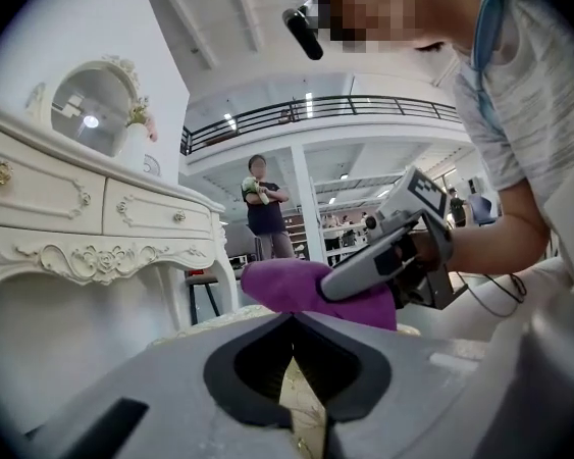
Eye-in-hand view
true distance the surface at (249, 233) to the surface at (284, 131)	94.7 inches
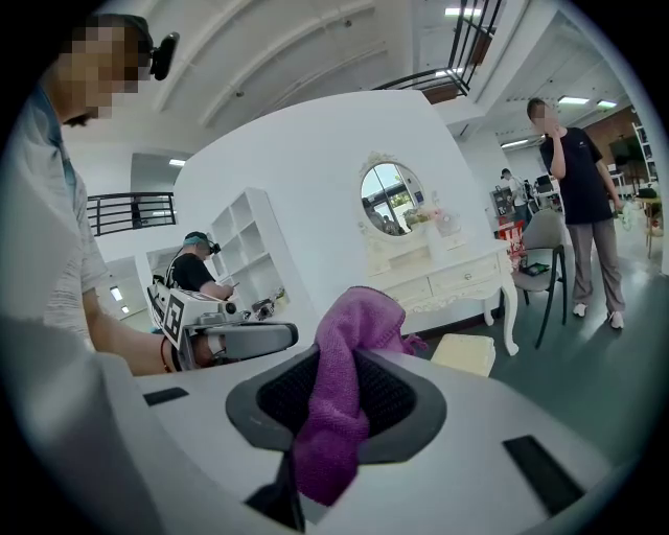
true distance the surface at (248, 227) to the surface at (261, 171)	24.5 inches
